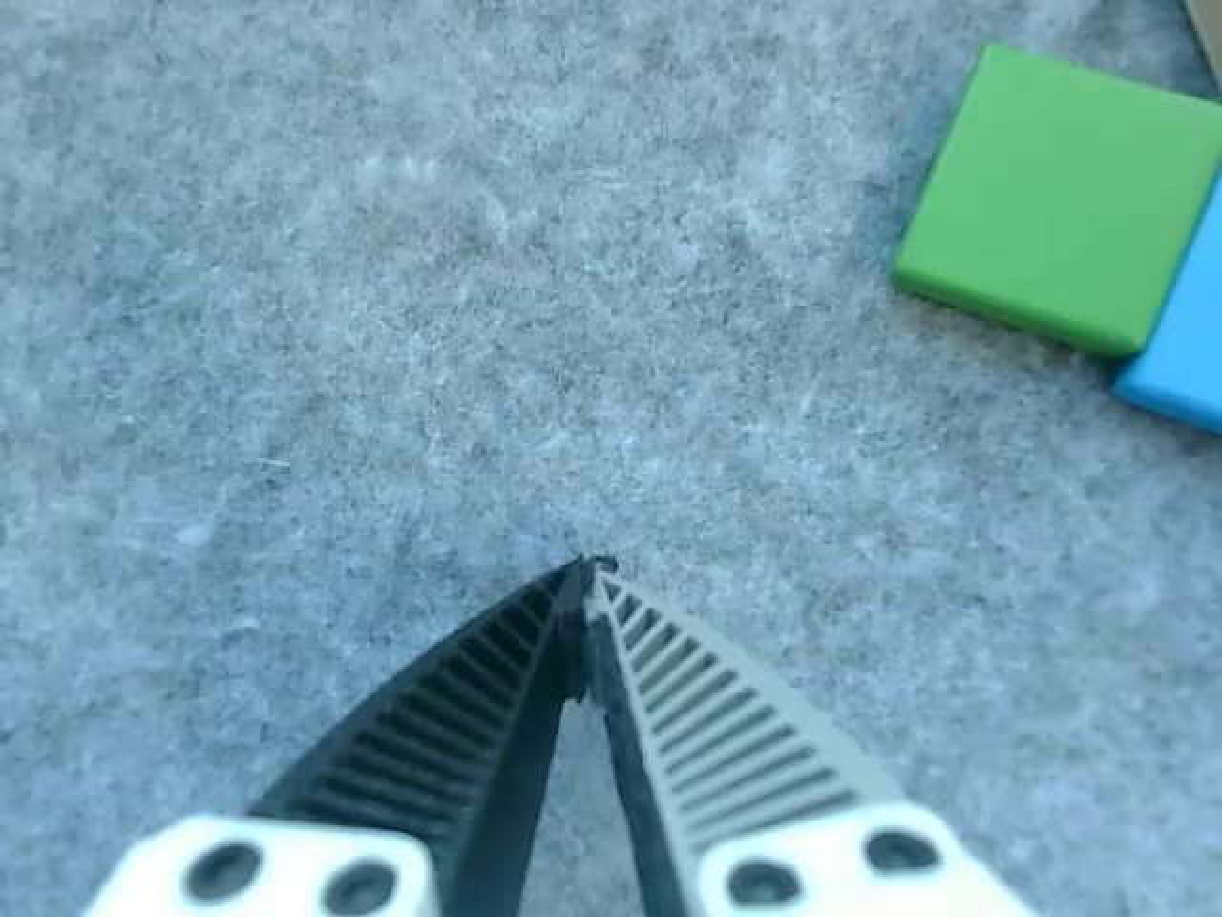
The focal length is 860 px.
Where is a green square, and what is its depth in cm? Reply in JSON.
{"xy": [1072, 176], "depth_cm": 11.9}
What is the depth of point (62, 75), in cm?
15.4
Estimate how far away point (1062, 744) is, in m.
0.122
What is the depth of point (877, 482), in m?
0.129
